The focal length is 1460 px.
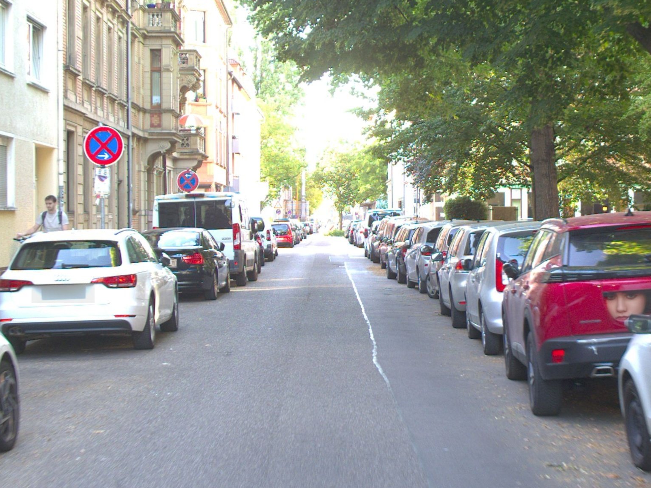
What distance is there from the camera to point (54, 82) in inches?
1307

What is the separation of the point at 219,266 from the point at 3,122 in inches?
194

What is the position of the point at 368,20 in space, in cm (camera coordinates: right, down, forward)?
(84, -433, 2842)

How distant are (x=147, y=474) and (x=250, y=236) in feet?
79.9

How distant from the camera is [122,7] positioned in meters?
43.2

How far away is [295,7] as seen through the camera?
30362 millimetres

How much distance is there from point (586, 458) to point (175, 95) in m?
43.2

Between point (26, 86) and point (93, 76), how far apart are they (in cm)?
751

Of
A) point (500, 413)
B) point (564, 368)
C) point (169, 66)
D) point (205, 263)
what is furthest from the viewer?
point (169, 66)

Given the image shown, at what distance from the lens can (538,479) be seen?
8.78 metres

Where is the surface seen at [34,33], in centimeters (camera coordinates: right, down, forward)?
(-603, -435, 3035)

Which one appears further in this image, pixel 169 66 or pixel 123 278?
pixel 169 66

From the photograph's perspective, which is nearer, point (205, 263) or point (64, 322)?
point (64, 322)

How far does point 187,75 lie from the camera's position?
5328 cm

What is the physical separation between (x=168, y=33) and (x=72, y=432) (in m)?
41.9

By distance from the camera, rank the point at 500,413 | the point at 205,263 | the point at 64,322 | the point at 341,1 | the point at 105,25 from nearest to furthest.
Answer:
the point at 500,413 → the point at 64,322 → the point at 205,263 → the point at 341,1 → the point at 105,25

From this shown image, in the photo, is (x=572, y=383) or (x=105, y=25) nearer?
(x=572, y=383)

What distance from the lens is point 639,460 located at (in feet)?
31.3

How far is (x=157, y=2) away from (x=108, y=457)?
43404 millimetres

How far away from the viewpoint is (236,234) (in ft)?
109

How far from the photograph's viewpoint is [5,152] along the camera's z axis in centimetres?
2830

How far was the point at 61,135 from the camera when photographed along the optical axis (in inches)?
1311

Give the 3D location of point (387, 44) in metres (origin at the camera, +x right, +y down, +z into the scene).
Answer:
(1.23, -3.92, 28.88)
